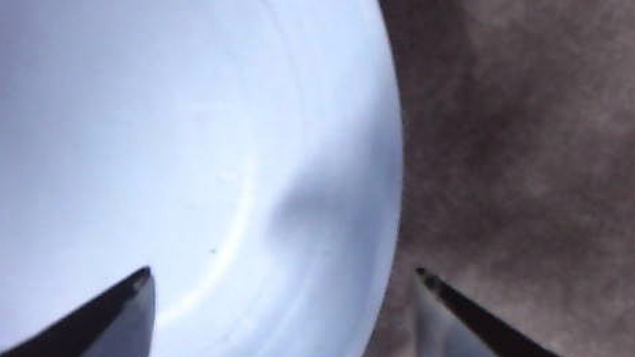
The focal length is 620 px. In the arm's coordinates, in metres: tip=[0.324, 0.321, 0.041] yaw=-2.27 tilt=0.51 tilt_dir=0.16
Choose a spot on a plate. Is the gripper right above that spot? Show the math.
Plate: at (117, 55)
Going straight down, the gripper lands at: (315, 270)
Offset right in the image ≈ -0.060 m
Offset up in the image ≈ 0.053 m
Image right, in the arm's axes = (cos(yaw), sin(yaw)) = (cos(-2.27), sin(-2.27)) = (-0.644, -0.765)
Image up, in the arm's axes = (-sin(yaw), cos(yaw)) = (0.765, -0.644)
Move = offset right * image right + offset up * image up = -0.060 * (-0.644, -0.765) + 0.053 * (0.765, -0.644) = (0.079, 0.012) m
Target = tip + move = (0.324, 0.321) + (0.079, 0.012) = (0.403, 0.333) m
Length of the move = sqrt(0.079^2 + 0.012^2) = 0.080 m
Lined up (within 0.02 m)? 0.080 >= 0.02, so no
